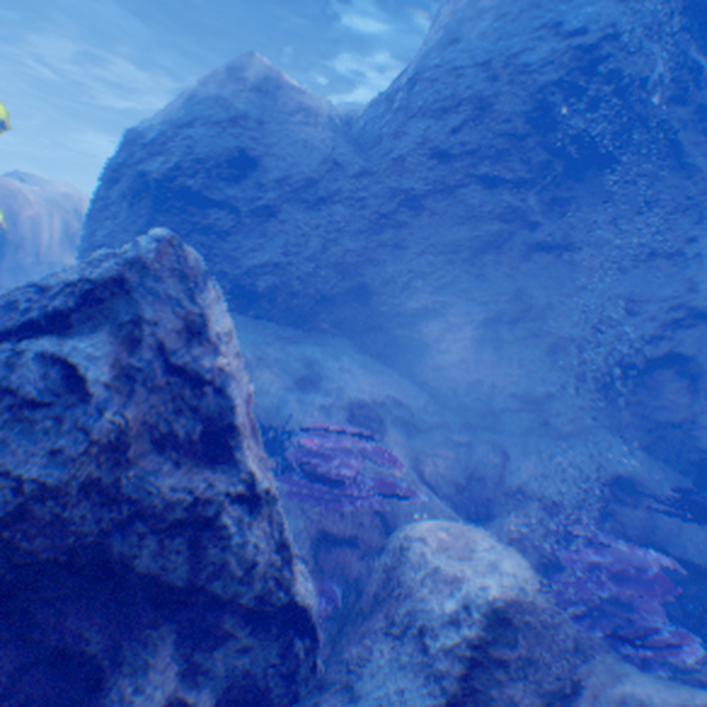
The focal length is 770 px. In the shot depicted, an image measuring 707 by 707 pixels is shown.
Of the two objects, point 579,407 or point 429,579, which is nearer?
point 429,579

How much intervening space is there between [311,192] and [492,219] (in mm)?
2397

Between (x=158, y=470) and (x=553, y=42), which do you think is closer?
(x=158, y=470)

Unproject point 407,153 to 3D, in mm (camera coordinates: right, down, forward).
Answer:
(715, -2627, 9741)

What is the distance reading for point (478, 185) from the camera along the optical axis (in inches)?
383

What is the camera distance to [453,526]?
22.7 feet

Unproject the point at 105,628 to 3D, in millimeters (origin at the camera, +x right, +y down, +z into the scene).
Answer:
(-1474, 1575, 5113)

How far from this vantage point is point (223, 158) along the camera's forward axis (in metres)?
10.0

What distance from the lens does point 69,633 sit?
198 inches

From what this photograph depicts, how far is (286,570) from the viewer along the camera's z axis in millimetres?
5647

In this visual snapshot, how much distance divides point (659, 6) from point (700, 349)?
170 inches

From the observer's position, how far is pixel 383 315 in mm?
10235

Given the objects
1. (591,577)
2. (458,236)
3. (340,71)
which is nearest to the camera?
(591,577)

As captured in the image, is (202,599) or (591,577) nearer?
(202,599)

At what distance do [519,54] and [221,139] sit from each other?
4.05 m

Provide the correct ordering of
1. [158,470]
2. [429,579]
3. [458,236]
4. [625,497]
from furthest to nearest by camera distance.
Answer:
1. [458,236]
2. [625,497]
3. [429,579]
4. [158,470]

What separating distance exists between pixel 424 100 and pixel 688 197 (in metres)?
3.64

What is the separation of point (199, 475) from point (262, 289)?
16.5 ft

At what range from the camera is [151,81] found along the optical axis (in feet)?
86.2

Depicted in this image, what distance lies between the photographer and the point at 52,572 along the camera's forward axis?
4.80 meters

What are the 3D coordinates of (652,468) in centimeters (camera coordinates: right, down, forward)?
(351, 126, 934)

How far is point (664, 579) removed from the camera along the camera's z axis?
24.4 ft

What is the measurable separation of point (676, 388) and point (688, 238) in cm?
190
